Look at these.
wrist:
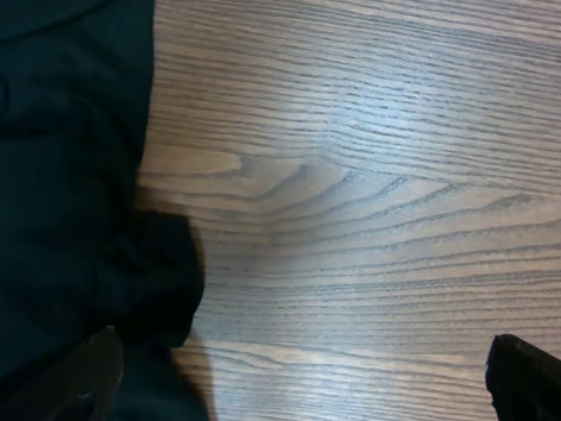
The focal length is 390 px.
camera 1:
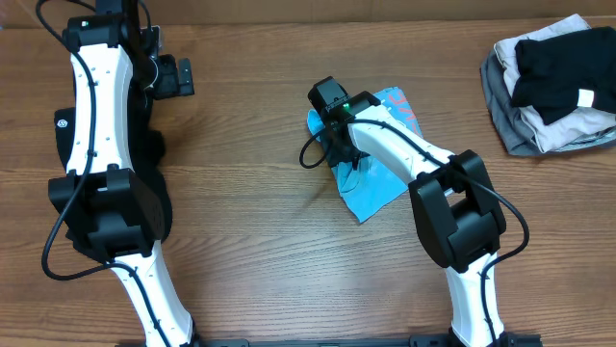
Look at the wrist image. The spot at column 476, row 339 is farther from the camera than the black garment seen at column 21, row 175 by 5 cm.
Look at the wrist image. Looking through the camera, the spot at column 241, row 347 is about 26 cm away.
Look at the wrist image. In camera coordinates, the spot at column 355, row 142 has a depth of 23 cm.
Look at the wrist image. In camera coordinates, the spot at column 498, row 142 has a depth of 23 cm.
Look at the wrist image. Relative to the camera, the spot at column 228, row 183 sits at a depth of 24 cm.
